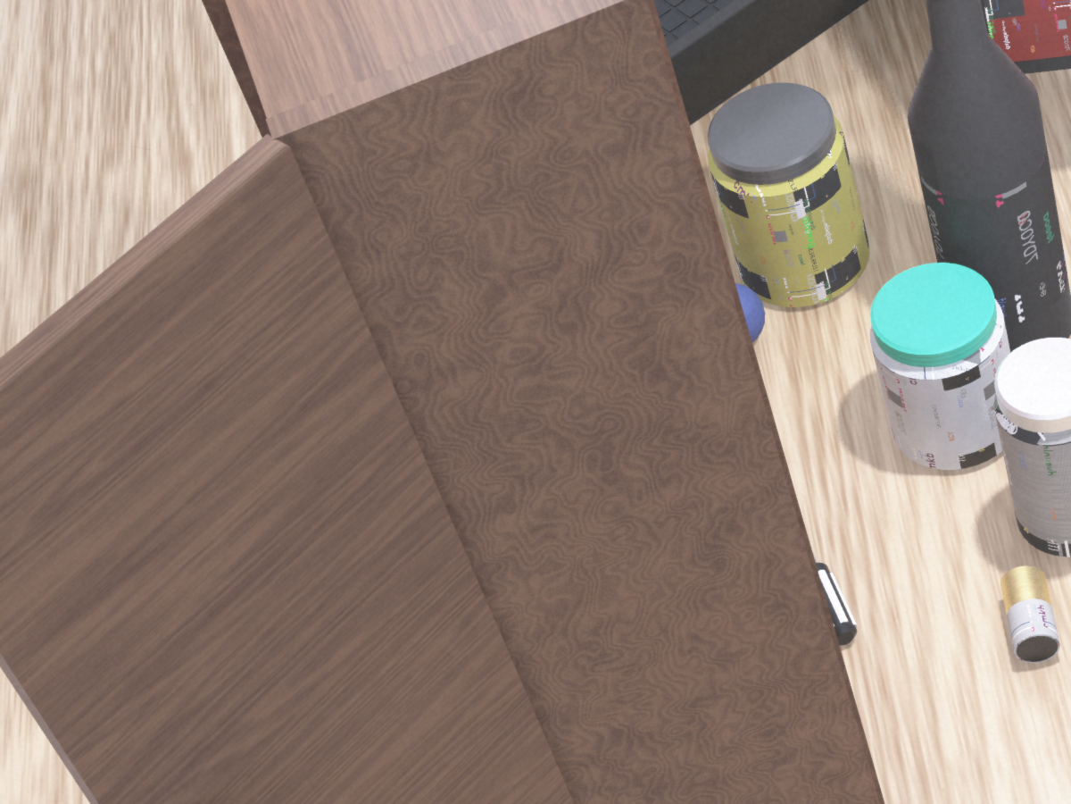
From the camera's viewpoint, is the point at column 238, row 389 closer in than the jar near column 940, row 364?
yes

So how far away from us is the battery near column 1030, row 615 in this picture? Reply in plain English.
Depth: 1.58m.

Which is farther away in this picture, the point at column 361, row 580 or the point at column 744, row 287? Reply in plain English.
I think the point at column 744, row 287.

Taking depth into account, what's the distance between the point at column 361, row 580 and the battery near column 1030, row 615? Reply in plain English.
roughly 0.50m

